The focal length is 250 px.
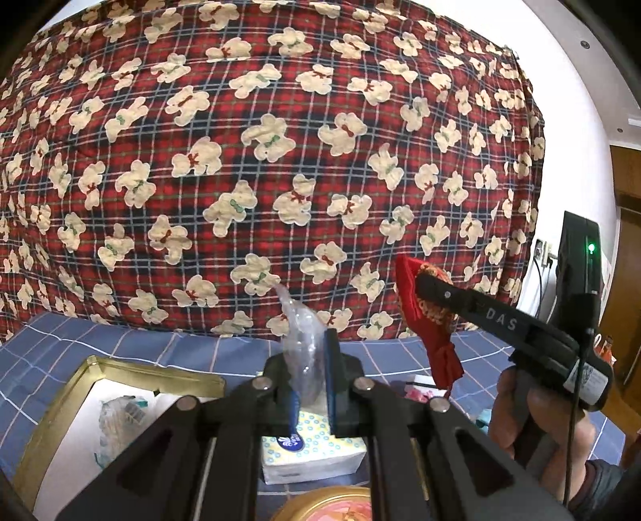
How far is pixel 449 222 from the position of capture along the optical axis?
44.1cm

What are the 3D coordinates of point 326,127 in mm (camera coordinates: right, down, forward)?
(19, -215, 313)

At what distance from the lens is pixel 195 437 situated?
0.054 meters

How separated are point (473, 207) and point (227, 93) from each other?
518mm

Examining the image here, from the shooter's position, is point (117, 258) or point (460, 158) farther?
point (460, 158)

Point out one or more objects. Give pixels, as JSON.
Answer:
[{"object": "clear plastic bag", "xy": [303, 341]}, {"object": "tin", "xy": [52, 421]}]

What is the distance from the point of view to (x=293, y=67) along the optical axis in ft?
0.937

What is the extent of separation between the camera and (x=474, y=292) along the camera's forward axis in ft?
0.405

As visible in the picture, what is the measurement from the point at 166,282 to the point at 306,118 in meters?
0.324

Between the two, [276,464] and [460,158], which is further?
[460,158]

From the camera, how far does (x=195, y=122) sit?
266 mm

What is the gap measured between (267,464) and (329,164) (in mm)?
371

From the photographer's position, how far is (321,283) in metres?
0.408

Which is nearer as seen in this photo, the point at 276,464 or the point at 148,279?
the point at 276,464

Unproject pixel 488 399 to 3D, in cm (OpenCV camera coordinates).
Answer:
(29.4, 21.0, 29.3)

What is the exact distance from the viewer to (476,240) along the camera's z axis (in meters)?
0.454

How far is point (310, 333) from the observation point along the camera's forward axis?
10.6 centimetres

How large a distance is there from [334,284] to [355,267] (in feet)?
0.149
